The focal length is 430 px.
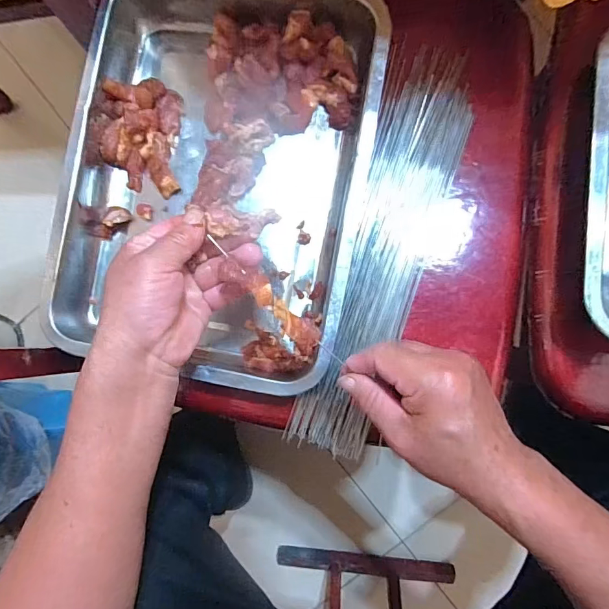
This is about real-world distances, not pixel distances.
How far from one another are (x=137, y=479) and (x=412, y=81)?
0.402 m

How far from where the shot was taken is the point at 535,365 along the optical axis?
0.392 m

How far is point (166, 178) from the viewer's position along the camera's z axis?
40.4 centimetres

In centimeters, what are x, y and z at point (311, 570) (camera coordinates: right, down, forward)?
(1.2, 49.7, 76.2)

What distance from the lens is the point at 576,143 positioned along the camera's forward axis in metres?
0.400

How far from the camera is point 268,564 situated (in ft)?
2.493

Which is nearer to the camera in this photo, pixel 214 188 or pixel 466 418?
pixel 466 418

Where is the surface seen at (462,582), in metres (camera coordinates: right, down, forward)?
(0.285, 0.502, 0.749)

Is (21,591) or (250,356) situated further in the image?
(250,356)

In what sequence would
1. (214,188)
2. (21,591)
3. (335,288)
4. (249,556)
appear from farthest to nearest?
1. (249,556)
2. (214,188)
3. (335,288)
4. (21,591)

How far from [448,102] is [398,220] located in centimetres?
11.7

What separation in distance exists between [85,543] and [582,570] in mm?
301

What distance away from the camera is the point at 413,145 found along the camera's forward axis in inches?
15.81

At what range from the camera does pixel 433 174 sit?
1.323 ft

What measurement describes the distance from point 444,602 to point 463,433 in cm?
68.5

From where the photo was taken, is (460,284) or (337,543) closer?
(460,284)

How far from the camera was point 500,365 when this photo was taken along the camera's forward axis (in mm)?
385

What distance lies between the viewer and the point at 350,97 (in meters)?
0.410

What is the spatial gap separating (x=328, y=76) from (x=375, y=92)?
0.200ft

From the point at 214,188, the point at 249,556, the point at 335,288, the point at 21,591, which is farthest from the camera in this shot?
the point at 249,556

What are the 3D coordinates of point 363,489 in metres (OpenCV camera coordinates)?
(0.109, 0.345, 0.777)

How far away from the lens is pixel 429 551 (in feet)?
2.509

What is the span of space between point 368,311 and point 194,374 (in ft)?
0.529
